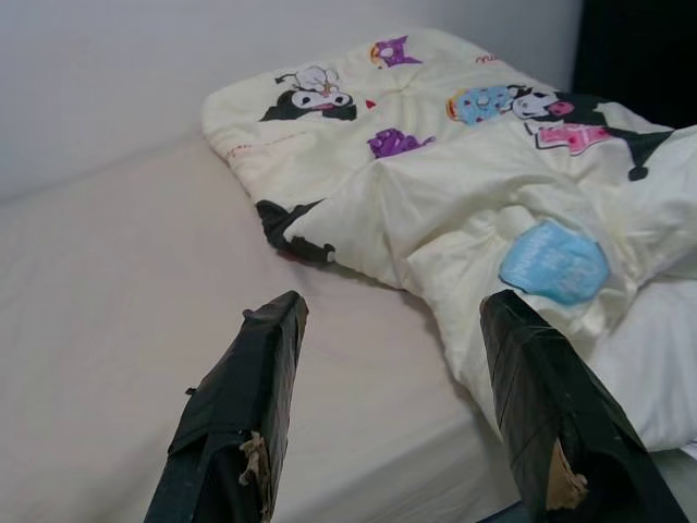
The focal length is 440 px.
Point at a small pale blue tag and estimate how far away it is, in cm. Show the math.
Pixel: (555, 264)
Opposite edges: (513, 245), (602, 285)
Apparent span = sqrt((602 - 513)^2 + (285 - 245)^2) = 98 px
Real span ≈ 7.8 cm
Depth = focal length * real span / apparent span = 440 * 7.8 / 98 = 35.0 cm
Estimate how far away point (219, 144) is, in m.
0.837
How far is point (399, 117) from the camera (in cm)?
77.6
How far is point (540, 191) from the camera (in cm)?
40.4
